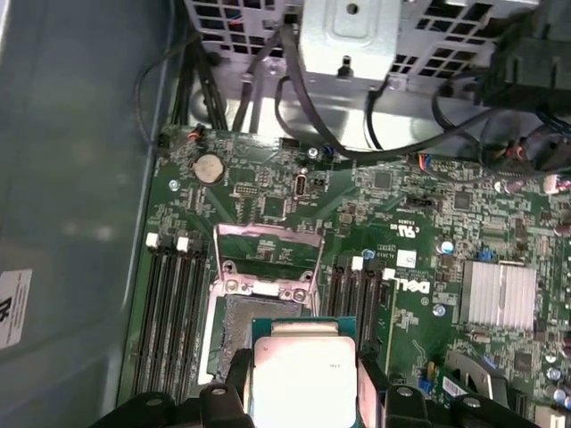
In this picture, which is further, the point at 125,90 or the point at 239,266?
the point at 239,266

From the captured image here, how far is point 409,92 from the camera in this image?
27.2cm

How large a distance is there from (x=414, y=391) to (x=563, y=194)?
22.7cm

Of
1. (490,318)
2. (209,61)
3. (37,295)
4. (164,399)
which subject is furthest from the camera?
(209,61)

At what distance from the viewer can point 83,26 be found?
15.4 cm

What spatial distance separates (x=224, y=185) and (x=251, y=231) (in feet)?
0.226

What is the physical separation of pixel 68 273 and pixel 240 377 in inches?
4.16

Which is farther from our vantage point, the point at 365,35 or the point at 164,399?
the point at 365,35

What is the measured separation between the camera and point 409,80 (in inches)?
10.72

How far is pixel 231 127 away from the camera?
272mm

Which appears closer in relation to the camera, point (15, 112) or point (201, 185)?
point (15, 112)

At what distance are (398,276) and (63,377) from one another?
0.208 m

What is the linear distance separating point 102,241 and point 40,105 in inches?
3.36

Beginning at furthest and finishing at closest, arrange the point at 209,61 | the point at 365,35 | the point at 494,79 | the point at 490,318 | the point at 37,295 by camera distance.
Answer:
the point at 209,61
the point at 490,318
the point at 494,79
the point at 365,35
the point at 37,295

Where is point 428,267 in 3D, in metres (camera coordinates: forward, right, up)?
(0.248, 0.101, -0.035)

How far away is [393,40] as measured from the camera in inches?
6.85

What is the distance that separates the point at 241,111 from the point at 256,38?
52mm

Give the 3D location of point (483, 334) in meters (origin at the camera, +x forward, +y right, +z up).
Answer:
(0.242, 0.138, -0.080)

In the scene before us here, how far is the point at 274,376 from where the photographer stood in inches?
5.72

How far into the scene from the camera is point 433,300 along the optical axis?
0.246 meters

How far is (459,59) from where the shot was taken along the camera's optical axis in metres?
0.238

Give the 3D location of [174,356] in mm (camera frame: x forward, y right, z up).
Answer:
(240, -75, -94)

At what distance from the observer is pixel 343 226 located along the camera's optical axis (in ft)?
0.821
